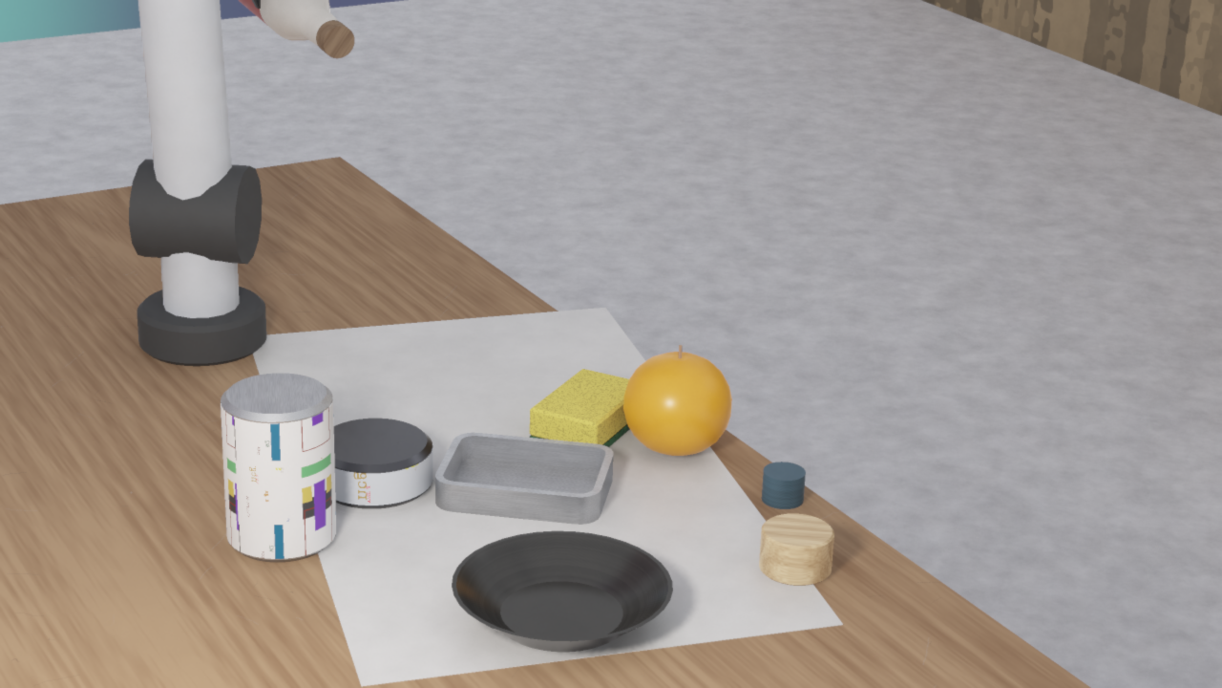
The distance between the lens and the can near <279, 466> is 1.36m.
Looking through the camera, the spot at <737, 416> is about 3.62m away.
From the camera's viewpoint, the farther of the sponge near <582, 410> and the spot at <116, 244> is the spot at <116, 244>.
